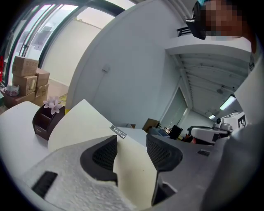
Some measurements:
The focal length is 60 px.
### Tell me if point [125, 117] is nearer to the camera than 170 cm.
yes

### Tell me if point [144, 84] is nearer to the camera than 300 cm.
yes

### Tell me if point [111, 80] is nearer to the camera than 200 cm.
yes

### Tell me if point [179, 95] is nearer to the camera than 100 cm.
no

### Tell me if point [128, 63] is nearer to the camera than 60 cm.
no

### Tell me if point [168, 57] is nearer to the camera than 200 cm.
yes

